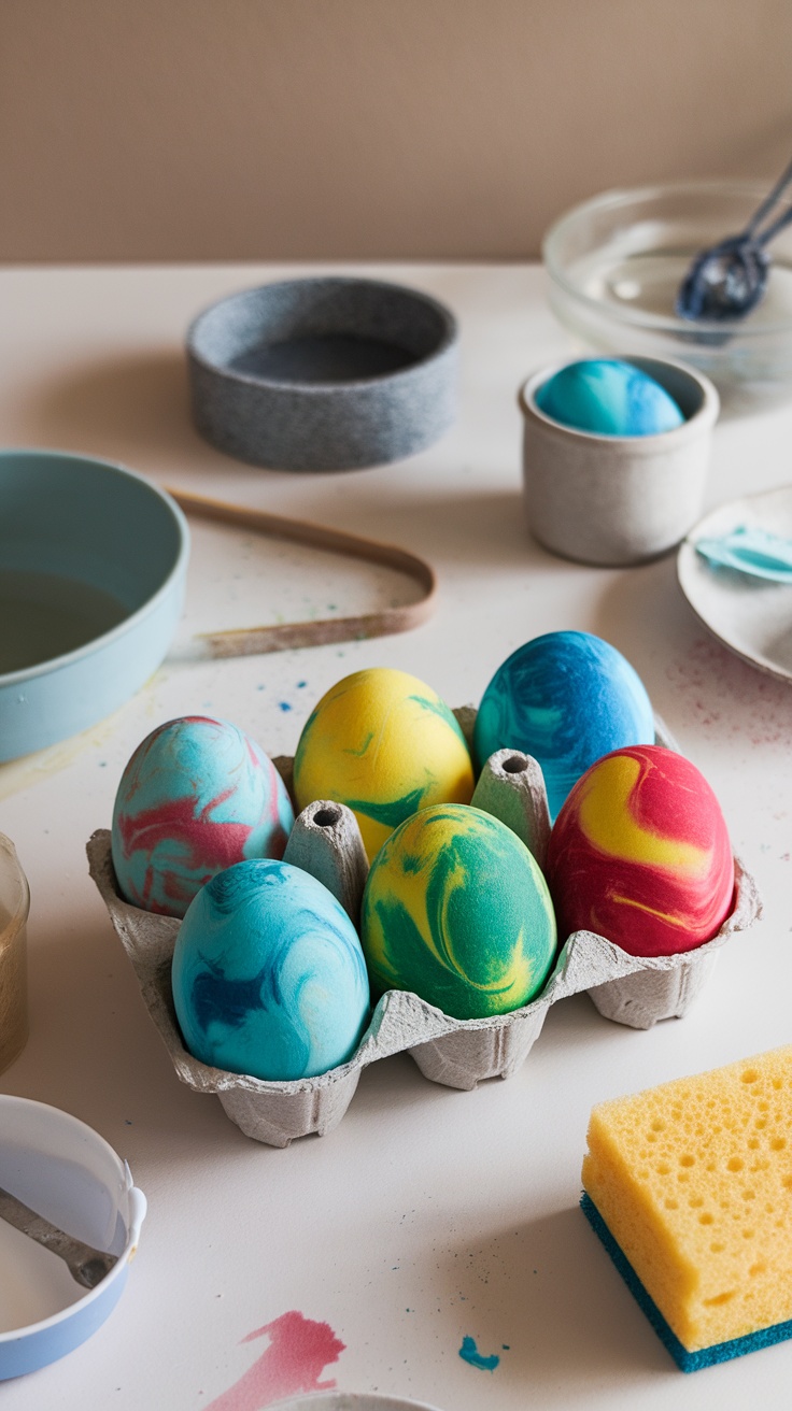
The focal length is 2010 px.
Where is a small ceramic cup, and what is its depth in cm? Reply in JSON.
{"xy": [617, 474], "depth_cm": 64.4}
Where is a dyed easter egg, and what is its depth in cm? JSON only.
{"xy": [642, 854], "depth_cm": 47.7}
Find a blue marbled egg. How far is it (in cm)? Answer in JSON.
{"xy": [270, 973], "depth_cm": 45.2}
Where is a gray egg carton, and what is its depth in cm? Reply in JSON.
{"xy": [410, 1012], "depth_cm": 46.5}
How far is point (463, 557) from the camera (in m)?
0.680
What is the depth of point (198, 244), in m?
0.942
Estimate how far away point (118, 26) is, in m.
0.877
